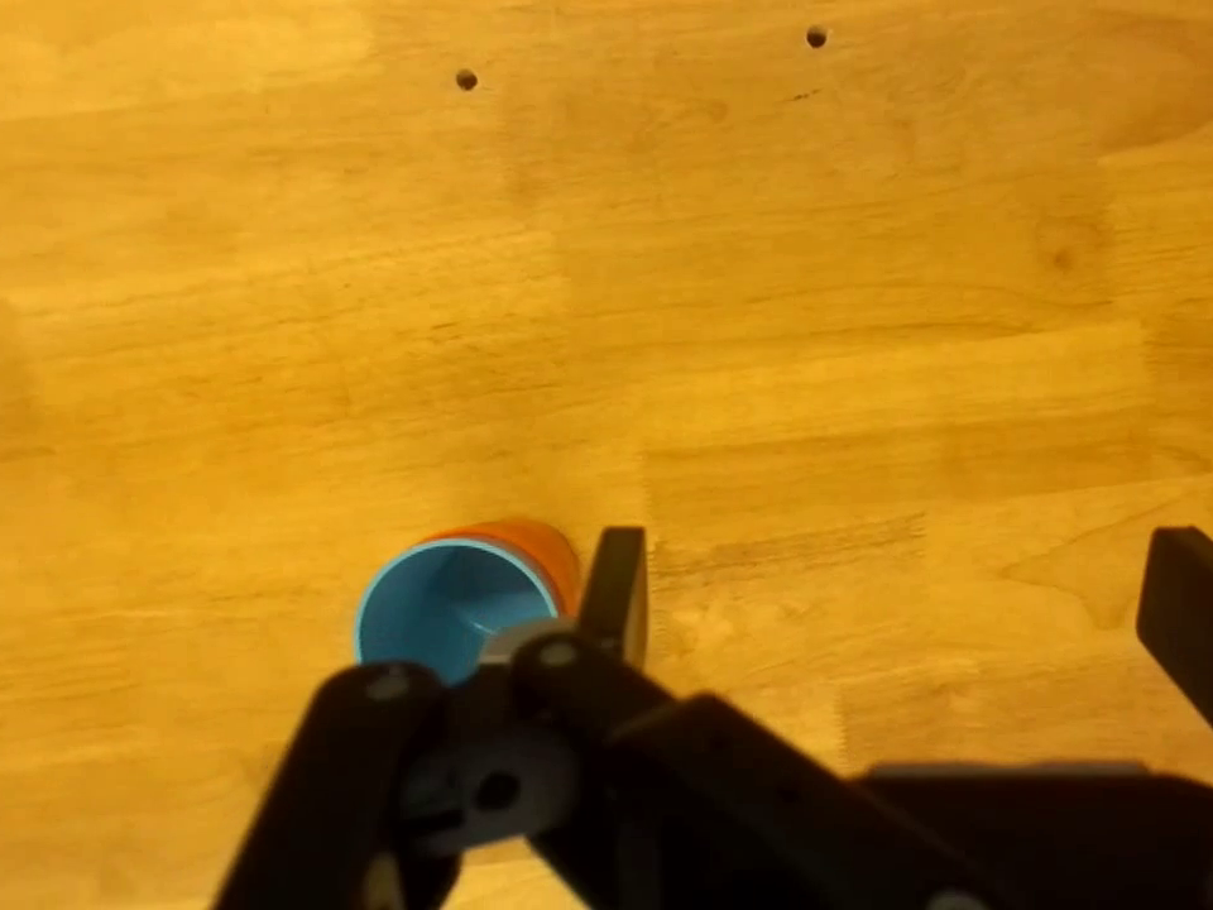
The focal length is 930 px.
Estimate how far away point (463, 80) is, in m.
0.427
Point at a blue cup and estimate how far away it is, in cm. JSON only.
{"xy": [449, 604], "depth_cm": 43.4}
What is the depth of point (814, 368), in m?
0.437
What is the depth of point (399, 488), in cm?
44.8
